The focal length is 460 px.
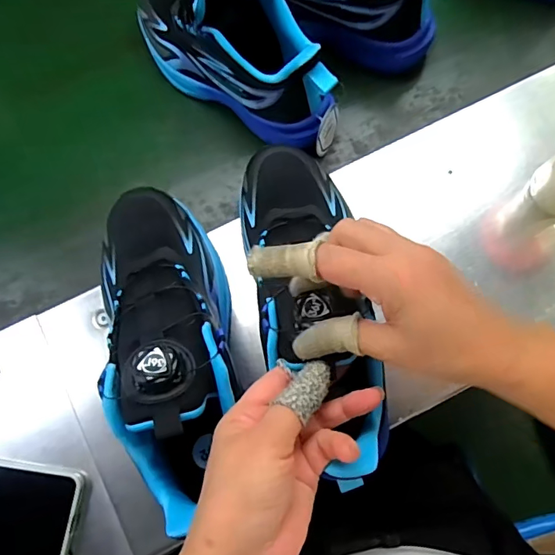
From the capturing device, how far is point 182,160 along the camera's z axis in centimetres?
51.7

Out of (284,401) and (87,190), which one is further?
(87,190)

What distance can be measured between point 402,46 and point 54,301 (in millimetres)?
425

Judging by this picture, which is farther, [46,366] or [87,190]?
[87,190]

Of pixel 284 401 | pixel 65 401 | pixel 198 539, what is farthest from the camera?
pixel 65 401

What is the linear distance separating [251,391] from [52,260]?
0.991ft

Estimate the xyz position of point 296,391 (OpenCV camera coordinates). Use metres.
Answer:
(0.011, 0.065, 0.258)

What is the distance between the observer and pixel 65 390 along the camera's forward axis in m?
0.414

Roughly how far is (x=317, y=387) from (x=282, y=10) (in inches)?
13.34

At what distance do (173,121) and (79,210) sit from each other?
0.451 feet

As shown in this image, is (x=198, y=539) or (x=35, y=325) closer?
(x=198, y=539)

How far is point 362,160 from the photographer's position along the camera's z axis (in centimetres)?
47.3

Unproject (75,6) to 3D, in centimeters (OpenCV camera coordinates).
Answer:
(-23.5, -31.7, 60.3)

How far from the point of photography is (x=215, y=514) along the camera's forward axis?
21.3cm

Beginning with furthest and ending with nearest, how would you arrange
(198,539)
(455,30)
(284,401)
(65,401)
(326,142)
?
(455,30) → (326,142) → (65,401) → (284,401) → (198,539)

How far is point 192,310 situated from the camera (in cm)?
32.2

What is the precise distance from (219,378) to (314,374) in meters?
0.063

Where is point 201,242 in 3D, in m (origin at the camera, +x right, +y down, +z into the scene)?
(-0.062, -0.028, 0.400)

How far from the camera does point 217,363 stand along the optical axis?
0.290 m

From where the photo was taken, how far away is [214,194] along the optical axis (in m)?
0.487

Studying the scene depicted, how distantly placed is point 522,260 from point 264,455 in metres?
0.422

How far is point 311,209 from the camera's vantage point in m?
0.365

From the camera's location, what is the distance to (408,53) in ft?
1.582
